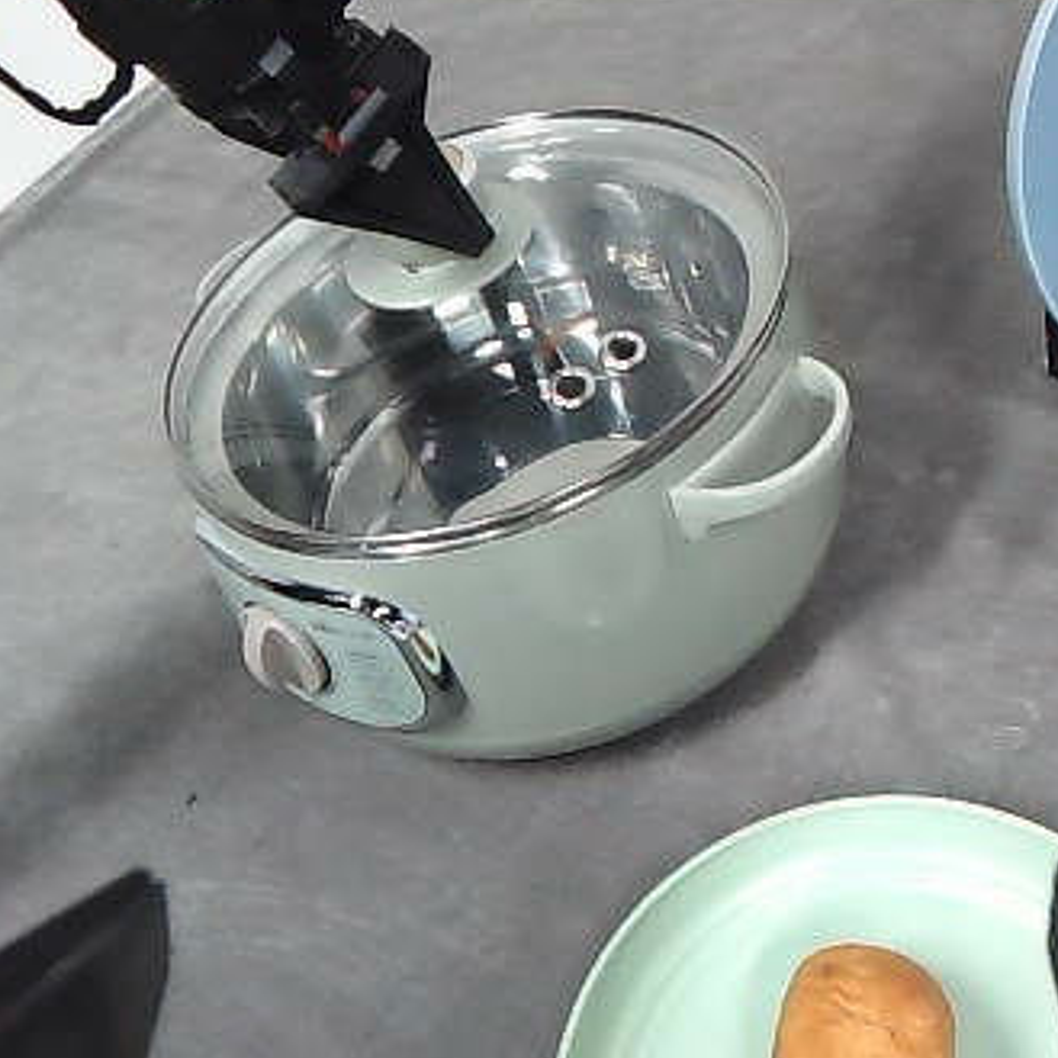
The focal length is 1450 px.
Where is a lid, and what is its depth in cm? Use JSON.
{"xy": [490, 329], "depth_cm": 60.5}
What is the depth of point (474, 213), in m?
0.492
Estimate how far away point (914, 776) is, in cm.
51.3
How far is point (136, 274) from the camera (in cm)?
88.6
